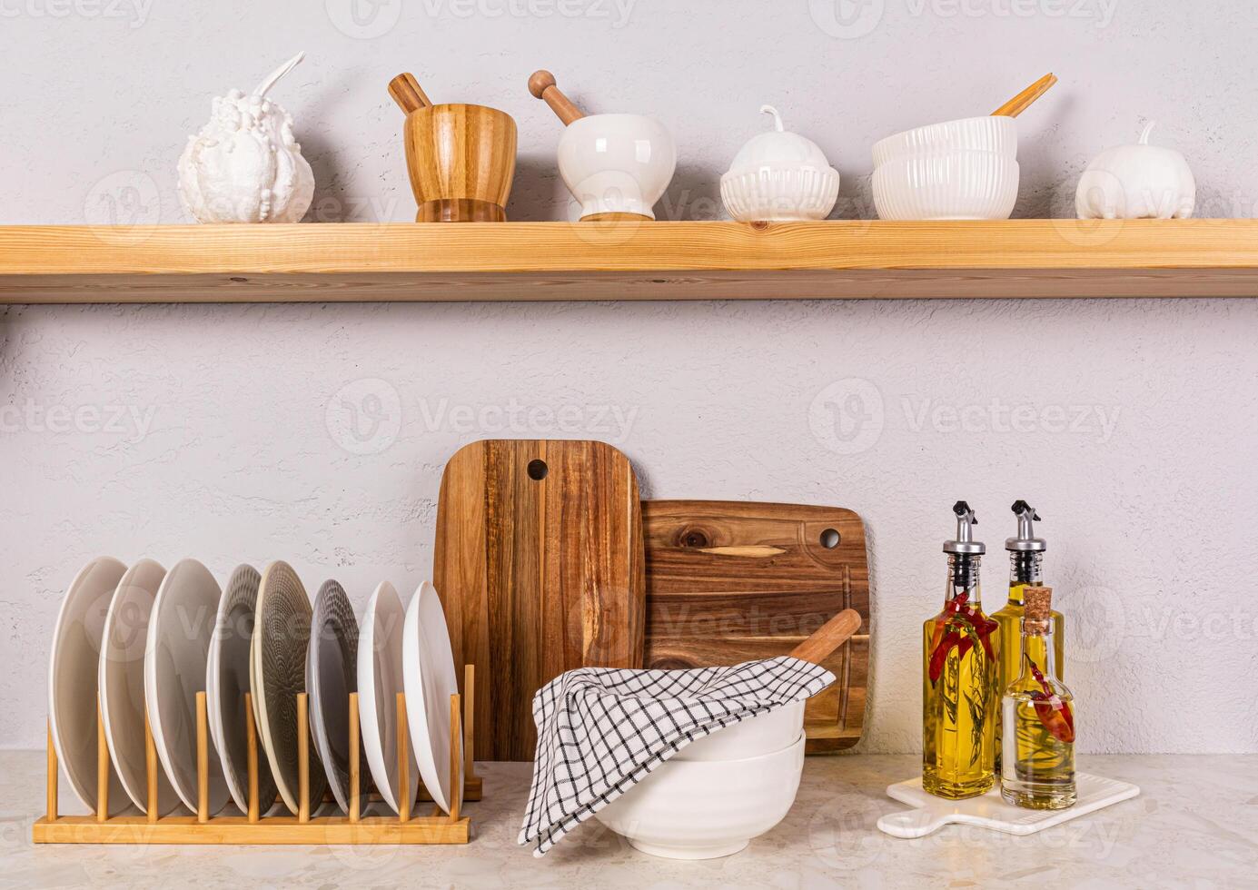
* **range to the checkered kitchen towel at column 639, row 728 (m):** 1.1
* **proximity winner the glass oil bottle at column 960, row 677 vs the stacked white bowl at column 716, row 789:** stacked white bowl
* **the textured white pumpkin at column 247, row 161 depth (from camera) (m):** 1.3
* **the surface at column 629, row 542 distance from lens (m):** 1.4
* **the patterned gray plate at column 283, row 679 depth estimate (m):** 1.2
